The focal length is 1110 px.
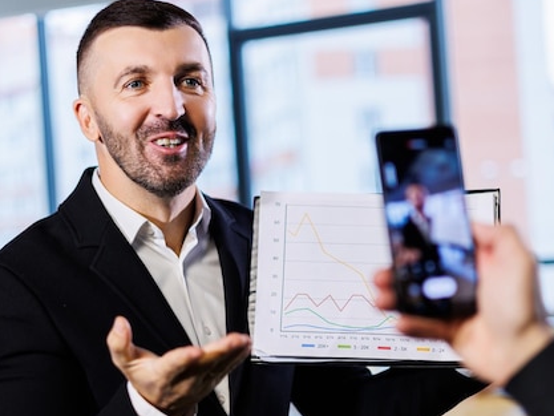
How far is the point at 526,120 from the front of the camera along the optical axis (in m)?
6.51

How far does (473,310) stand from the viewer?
105cm

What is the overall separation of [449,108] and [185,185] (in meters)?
4.98

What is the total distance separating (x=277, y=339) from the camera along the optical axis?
1.81 metres

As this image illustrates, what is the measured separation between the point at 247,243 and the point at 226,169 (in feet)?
17.0

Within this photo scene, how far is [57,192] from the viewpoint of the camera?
765cm

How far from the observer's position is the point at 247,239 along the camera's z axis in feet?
6.91

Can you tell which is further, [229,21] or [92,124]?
[229,21]

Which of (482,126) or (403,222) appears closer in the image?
(403,222)

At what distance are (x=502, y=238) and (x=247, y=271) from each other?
1.02 meters

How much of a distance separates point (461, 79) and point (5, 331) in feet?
17.3

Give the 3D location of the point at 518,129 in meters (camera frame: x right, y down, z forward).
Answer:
(1.43, -0.46, 6.52)

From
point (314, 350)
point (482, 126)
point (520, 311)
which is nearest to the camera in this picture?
point (520, 311)

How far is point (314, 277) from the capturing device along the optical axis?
73.2 inches

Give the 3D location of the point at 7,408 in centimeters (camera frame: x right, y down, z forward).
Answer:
(-41, 30, 167)

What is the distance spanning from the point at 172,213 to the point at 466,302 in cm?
102

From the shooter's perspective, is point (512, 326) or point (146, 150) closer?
point (512, 326)

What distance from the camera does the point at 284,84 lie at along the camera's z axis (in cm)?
710

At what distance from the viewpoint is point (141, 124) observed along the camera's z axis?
6.15 ft

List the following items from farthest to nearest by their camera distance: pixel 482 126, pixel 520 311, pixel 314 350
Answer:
1. pixel 482 126
2. pixel 314 350
3. pixel 520 311

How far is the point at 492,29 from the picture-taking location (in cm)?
657

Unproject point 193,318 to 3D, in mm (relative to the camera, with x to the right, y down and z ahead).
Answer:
(-144, 190, 1915)

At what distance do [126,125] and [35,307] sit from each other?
13.7 inches
